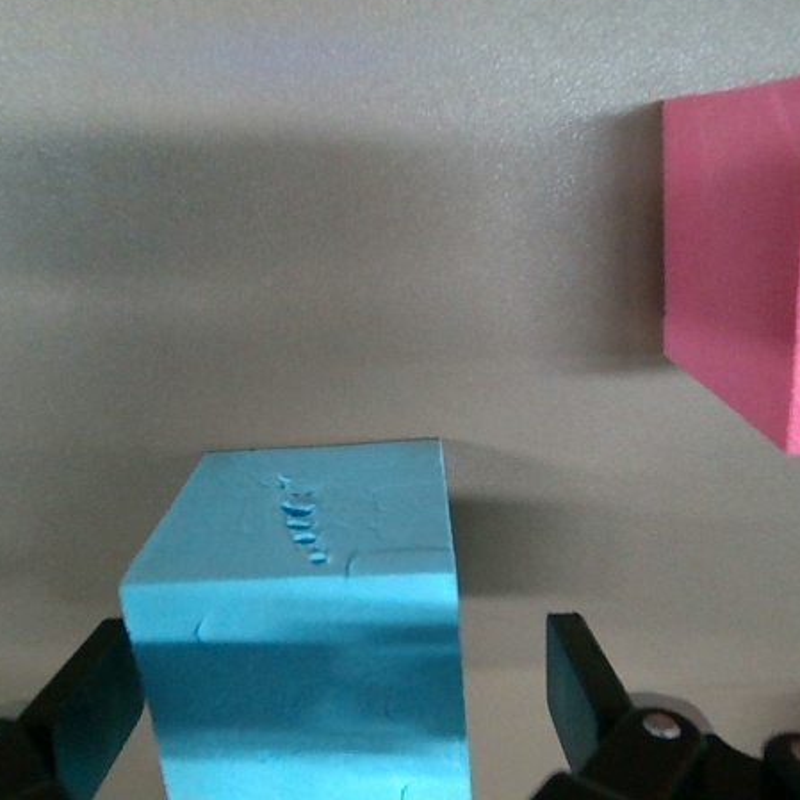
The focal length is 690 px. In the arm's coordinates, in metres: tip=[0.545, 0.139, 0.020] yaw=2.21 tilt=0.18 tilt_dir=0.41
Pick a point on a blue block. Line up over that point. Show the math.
Blue block: pixel (298, 658)
Going straight down, the gripper lands at: (345, 626)
Gap right in the picture ≈ -0.004 m
Gap up in the picture ≈ 0.019 m (measured parallel to the ground, though from here the point appears below the landing spot)
Picture right, in the arm's axes = (cos(yaw), sin(yaw)) = (cos(2.21), sin(2.21)) = (-0.597, 0.803)
Picture up, in the arm's axes = (-sin(yaw), cos(yaw)) = (-0.803, -0.597)
Move = gap right × picture right + gap up × picture up = -0.004 × (-0.597, 0.803) + 0.019 × (-0.803, -0.597) = (-0.013, -0.015) m
Goal = tip + move = (0.545, 0.139) + (-0.013, -0.015) = (0.532, 0.124) m
Length of the move = √((-0.013)² + (-0.015)²) = 0.01985 m
Lined up to begin with (within 0.02 m)? 0.01985 < 0.02, so yes
